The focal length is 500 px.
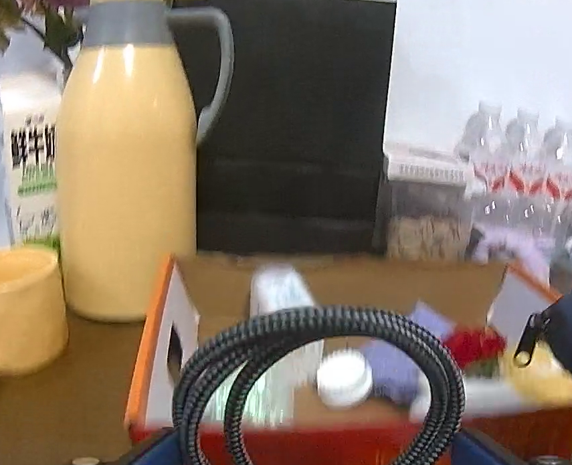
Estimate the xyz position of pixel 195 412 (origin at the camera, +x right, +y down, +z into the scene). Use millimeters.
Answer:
(-24, 46, 121)

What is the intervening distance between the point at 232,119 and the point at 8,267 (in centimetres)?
29.0

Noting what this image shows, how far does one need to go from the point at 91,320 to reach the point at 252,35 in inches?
13.60

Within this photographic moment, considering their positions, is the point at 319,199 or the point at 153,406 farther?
the point at 319,199

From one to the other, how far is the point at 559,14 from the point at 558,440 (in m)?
0.628

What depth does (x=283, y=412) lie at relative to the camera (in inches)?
10.95

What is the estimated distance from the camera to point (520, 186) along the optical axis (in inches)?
25.02

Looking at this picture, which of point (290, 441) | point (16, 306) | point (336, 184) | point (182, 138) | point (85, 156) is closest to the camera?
point (290, 441)

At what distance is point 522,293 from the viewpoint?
16.89 inches

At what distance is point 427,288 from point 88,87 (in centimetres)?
35.7

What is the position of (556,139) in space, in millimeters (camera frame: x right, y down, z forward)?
(387, -149, 644)

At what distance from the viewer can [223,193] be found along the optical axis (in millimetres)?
575

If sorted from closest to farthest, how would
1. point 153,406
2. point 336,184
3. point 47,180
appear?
point 153,406 < point 47,180 < point 336,184

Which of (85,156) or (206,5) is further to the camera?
(206,5)

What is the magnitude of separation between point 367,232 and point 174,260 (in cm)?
25.1

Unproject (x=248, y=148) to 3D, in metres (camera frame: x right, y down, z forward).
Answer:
(-0.043, -0.097, 0.566)

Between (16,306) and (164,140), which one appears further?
(164,140)

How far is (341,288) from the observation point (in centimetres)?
44.6

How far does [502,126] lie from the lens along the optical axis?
0.657m

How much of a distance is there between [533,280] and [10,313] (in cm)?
44.6

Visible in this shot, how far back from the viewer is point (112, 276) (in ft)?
1.425

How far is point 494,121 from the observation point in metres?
0.632

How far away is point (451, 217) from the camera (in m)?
0.569
